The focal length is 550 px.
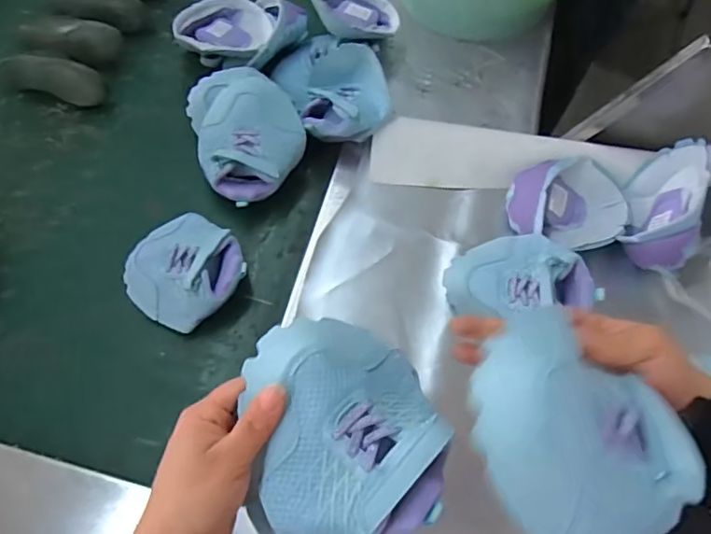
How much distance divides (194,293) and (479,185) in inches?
14.40

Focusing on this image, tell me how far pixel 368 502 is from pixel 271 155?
0.449 metres

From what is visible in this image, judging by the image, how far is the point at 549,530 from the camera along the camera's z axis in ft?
0.894

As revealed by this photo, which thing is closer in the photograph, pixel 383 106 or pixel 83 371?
pixel 83 371

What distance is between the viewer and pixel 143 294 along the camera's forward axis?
2.041 feet

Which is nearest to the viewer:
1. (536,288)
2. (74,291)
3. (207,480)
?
(207,480)

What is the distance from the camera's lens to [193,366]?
614 mm

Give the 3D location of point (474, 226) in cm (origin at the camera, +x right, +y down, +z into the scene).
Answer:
(15.1, -5.1, 69.6)

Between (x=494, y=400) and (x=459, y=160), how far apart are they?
0.451 metres

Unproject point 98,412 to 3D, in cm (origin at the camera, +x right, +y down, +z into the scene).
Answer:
(-27.8, 15.7, 59.4)

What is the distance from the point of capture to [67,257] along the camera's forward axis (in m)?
0.646

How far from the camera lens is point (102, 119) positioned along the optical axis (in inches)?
29.40

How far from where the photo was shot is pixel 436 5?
32.79 inches

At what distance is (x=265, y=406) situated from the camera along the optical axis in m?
0.326

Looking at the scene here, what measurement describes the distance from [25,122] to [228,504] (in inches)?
25.36

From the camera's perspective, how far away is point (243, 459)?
322 millimetres

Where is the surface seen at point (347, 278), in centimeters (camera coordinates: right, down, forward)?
(-0.9, 1.4, 63.8)

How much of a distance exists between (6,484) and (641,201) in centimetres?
73.6

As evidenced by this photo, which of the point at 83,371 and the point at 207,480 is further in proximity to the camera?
the point at 83,371

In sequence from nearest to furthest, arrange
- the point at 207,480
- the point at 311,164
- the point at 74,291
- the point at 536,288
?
the point at 207,480 → the point at 536,288 → the point at 74,291 → the point at 311,164

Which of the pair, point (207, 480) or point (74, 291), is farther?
point (74, 291)

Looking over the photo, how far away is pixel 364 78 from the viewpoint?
2.278ft

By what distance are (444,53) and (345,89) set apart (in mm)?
193
